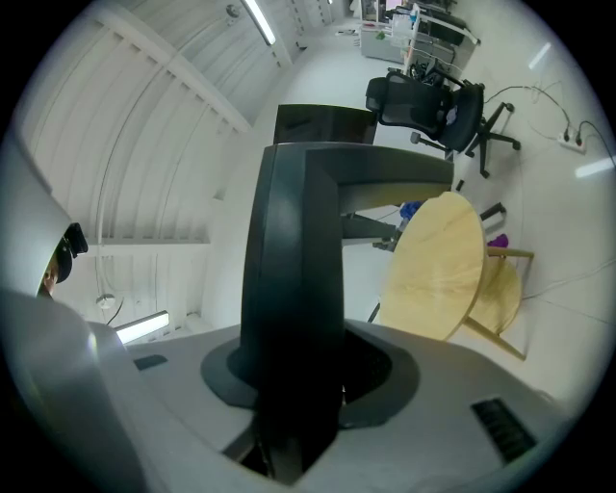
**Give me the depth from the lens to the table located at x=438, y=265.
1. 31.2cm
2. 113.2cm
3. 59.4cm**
1. 31.2cm

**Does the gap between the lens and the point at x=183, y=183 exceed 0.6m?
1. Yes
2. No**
1. Yes

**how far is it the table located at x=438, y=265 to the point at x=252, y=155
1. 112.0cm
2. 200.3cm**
2. 200.3cm

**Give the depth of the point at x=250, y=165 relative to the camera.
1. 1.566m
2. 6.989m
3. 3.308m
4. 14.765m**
1. 1.566m

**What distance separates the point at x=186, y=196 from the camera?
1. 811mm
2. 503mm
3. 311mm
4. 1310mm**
4. 1310mm

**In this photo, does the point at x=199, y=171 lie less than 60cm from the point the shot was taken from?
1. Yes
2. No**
2. No

